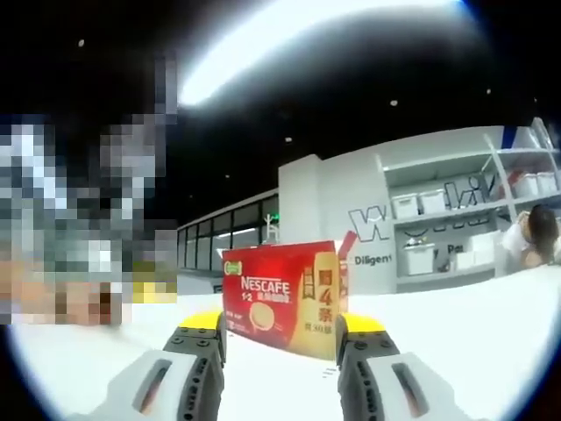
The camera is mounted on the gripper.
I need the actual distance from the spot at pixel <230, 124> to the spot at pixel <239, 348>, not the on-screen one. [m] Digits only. 2.44
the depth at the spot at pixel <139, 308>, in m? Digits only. 0.37
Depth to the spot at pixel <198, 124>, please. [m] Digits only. 1.97
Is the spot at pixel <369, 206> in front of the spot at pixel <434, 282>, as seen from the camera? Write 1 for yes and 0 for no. 0
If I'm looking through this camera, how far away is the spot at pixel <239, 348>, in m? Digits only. 0.24
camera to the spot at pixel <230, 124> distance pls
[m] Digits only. 2.08
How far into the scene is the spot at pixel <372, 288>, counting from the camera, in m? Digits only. 2.12
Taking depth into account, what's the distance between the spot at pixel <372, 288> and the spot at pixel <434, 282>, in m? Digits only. 0.86
